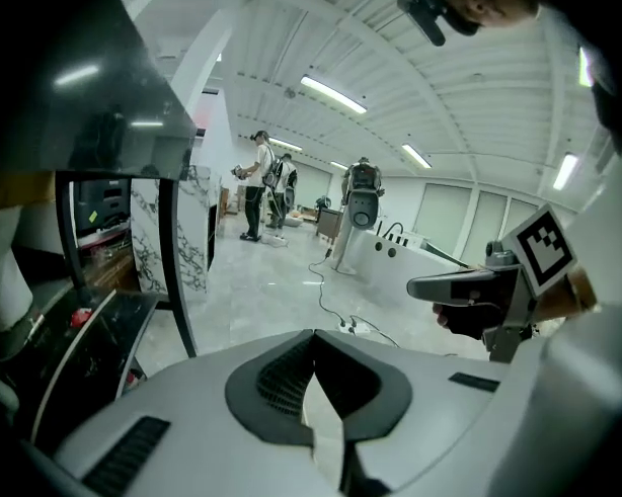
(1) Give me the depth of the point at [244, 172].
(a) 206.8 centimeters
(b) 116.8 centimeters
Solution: (a) 206.8 centimeters
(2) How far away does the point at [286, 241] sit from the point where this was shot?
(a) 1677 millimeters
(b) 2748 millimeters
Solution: (b) 2748 millimeters
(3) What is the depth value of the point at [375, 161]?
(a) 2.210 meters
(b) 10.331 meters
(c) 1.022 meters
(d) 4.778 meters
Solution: (d) 4.778 meters
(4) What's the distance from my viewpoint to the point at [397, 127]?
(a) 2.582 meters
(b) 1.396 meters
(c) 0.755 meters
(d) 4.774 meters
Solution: (a) 2.582 meters
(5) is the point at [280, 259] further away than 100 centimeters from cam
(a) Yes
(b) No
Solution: (a) Yes
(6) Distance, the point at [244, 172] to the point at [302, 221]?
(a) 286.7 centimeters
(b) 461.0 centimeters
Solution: (a) 286.7 centimeters
